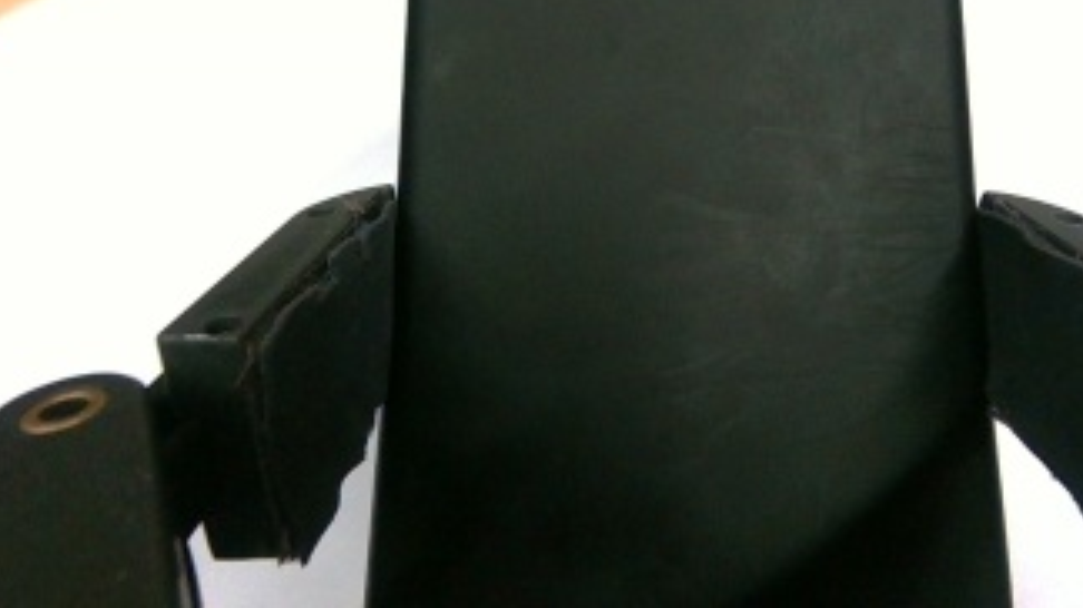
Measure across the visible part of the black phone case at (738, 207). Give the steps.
Physical size ≈ 6.6 cm
Opposite edges: (402, 207), (971, 207)
Size in pixels = 971 - 402 = 569 px
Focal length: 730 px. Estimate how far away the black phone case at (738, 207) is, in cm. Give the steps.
Depth = focal length * physical size / size in pixels = 730 * 6.6 / 569 = 8.5 cm
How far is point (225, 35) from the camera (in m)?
0.259
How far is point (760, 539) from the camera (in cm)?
7.7
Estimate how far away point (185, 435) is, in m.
0.061
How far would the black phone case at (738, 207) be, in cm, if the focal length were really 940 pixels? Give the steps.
Depth = focal length * physical size / size in pixels = 940 * 6.6 / 569 = 10.9 cm
